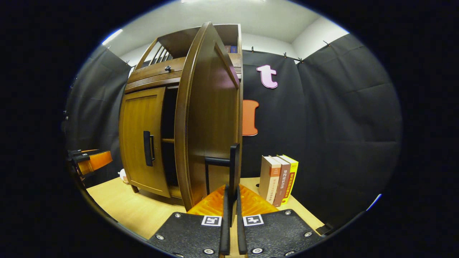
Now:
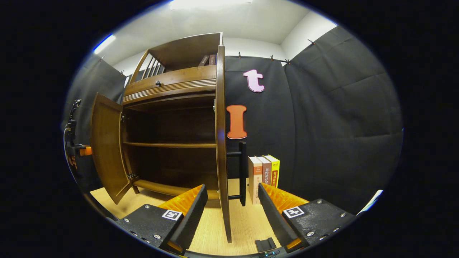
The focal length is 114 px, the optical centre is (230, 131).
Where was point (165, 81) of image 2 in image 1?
[175, 67]
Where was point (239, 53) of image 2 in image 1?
[252, 48]
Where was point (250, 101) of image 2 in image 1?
[263, 97]
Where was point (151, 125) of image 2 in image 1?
hidden
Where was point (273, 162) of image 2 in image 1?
[292, 163]
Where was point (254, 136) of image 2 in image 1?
[265, 134]
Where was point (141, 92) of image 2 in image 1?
[147, 79]
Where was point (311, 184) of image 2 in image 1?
[318, 187]
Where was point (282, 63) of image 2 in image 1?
[295, 62]
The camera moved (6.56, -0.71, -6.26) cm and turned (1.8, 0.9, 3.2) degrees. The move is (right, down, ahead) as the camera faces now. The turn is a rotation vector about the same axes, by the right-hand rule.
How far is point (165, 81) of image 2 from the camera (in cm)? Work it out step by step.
Same point in image 1: (175, 67)
Lens distortion: too large to triangulate
Depth ≈ 43.2 cm
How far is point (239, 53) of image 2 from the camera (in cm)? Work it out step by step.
Same point in image 1: (252, 48)
Lens distortion: too large to triangulate
Depth ≈ 99.7 cm
